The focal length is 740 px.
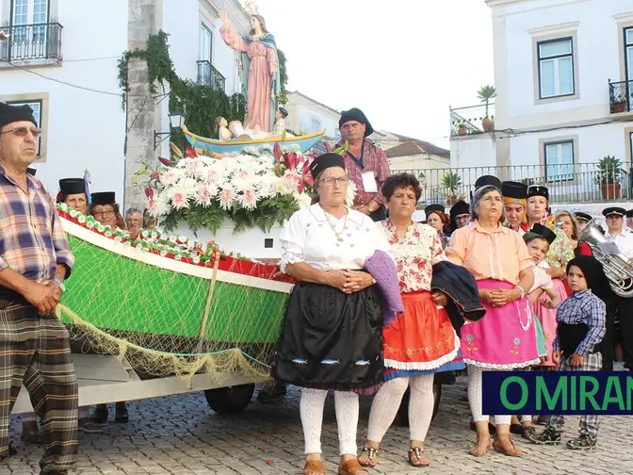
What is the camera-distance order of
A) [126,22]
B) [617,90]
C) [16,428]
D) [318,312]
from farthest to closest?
[617,90] → [126,22] → [16,428] → [318,312]

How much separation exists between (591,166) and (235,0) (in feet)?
39.1

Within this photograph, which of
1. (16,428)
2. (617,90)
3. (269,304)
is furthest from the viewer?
(617,90)

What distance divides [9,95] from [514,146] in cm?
1480

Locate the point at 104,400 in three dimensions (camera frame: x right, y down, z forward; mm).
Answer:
(-1211, 926, 4210)

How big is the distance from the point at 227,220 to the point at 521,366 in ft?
7.83

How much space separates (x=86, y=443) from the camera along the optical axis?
5.35m

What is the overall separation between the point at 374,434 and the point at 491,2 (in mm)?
21259

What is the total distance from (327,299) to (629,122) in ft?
66.2

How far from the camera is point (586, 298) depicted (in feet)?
17.4

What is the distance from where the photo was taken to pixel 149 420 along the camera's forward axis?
631 centimetres

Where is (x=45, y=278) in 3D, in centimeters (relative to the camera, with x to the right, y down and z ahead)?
(-133, 20, 362)

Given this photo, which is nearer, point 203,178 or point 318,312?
point 318,312

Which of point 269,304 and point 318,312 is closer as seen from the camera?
point 318,312

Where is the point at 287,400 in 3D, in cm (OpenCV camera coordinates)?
(-29, 164, 747)

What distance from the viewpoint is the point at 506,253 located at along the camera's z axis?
202 inches

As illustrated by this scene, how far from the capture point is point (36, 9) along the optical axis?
61.2 feet

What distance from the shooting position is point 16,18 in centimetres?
1882

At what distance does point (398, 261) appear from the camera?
187 inches

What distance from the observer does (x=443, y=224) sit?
7.86 m

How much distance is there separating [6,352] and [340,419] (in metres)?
1.91

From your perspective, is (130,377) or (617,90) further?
(617,90)

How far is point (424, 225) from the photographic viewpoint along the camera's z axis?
4.90m
